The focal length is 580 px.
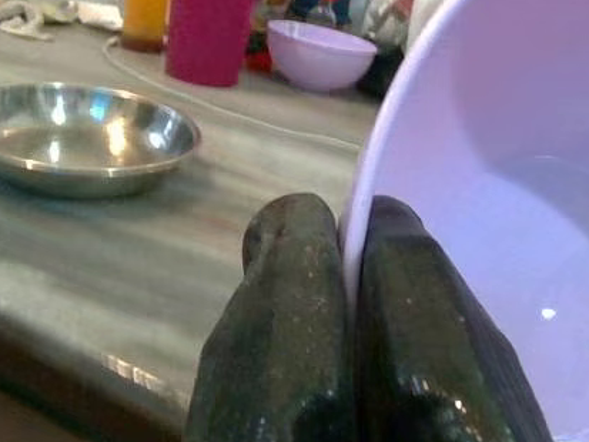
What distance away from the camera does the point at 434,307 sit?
6.4 centimetres

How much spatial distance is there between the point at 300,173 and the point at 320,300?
1.279 ft

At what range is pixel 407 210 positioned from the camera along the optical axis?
0.08 metres

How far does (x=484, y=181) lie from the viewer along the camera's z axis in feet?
0.40

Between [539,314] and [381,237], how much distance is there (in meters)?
0.07

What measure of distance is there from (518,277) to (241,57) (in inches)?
21.66

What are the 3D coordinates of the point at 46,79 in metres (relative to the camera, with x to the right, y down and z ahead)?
(-0.231, -0.132, 0.519)

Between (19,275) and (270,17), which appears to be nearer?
(19,275)

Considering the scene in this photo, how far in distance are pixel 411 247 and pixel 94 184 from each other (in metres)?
0.28

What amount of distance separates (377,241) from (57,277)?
0.768 feet

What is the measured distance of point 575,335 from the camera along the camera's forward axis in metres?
0.13

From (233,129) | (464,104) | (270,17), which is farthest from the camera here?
(270,17)

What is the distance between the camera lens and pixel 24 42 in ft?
2.04

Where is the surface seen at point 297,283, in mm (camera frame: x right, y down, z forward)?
(0, 7, 66)

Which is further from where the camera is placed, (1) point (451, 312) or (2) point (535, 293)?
(2) point (535, 293)

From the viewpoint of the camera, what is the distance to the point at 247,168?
1.427ft

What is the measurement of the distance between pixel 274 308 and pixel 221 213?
305mm

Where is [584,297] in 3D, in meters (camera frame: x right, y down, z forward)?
(0.067, 0.017, 0.134)

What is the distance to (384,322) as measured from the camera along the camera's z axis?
6.4cm

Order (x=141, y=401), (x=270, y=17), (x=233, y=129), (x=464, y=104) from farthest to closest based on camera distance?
(x=270, y=17) > (x=233, y=129) > (x=141, y=401) > (x=464, y=104)

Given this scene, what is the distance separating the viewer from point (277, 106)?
605 mm

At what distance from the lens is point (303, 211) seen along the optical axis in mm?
79

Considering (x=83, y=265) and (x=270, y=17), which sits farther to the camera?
(x=270, y=17)
